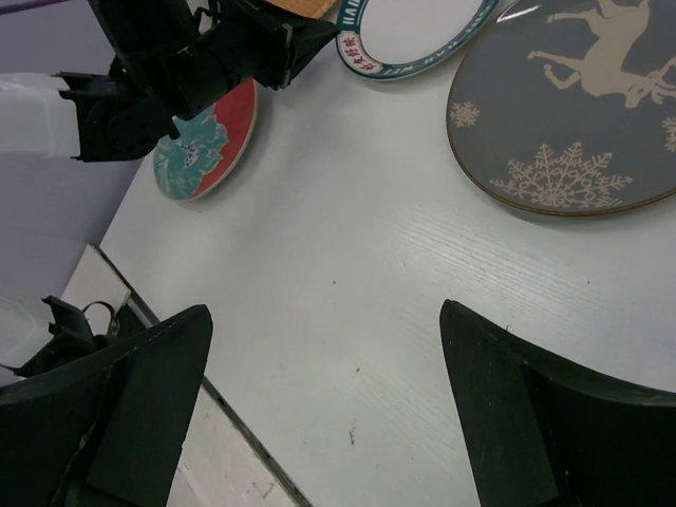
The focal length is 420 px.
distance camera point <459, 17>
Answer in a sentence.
The range from the camera to point <459, 17> is 40.7 cm.
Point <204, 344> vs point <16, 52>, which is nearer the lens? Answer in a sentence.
In the depth comparison of point <204, 344> and point <16, 52>, the closer one is point <204, 344>.
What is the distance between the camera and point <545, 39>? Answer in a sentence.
The photo places point <545, 39> at a depth of 34.5 cm.
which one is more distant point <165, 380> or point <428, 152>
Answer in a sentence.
Of point <165, 380> and point <428, 152>, the one farther from the camera is point <428, 152>.
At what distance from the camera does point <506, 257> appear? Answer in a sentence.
The z-distance from the camera to point <506, 257> is 32.7 cm.
